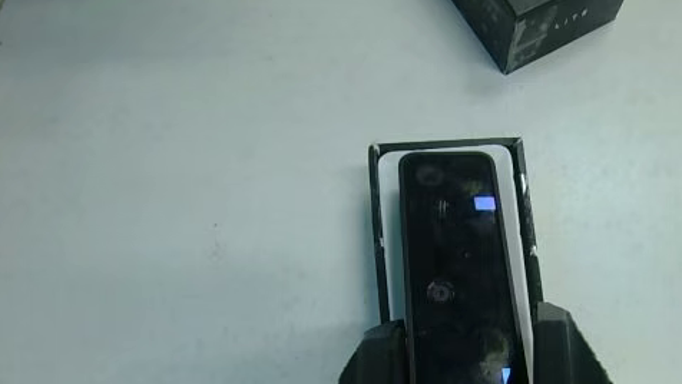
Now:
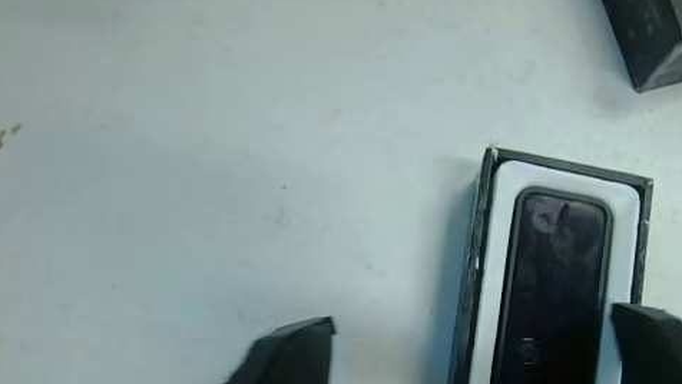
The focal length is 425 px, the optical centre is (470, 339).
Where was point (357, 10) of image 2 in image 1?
[249, 69]
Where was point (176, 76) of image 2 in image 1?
[110, 158]
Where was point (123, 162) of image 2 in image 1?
[78, 237]
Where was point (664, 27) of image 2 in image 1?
[503, 13]
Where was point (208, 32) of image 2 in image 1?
[129, 116]
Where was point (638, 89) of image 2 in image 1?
[505, 72]
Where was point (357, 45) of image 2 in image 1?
[254, 96]
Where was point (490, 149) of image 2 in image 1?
[372, 146]
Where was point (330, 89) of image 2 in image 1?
[238, 137]
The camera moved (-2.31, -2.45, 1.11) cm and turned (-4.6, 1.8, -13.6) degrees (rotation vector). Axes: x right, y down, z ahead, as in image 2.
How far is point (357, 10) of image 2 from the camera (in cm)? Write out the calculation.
In image 1: (249, 69)
Lens distortion: small
With the camera's turn undone = (249, 69) rotated by (4.6, -1.8, 13.6) degrees = (297, -37)
Shift in x = 297 - 357 = -60 px
Pixels from centre = 297 - 470 = -173 px
Depth = (focal length × move right - pixels from centre × move ahead) / shift = (425 × (-2.31) - (-173) × 1.11) / (-60) = (-981.75 - (-192.03)) / (-60) = -789.72 / (-60) = 13.2 cm
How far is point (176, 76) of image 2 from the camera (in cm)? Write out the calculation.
In image 1: (110, 158)
Lens distortion: small
With the camera's turn undone = (110, 158) rotated by (4.6, -1.8, 13.6) degrees = (130, 22)
Shift in y = 22 - 76 = -54 px
Pixels from centre = 22 - 339 = -317 px
Depth = (focal length × move down - pixels from centre × move ahead) / shift = (425 × (-2.45) - (-317) × 1.11) / (-54) = (-1041.25 - (-351.87)) / (-54) = -689.38 / (-54) = 12.8 cm
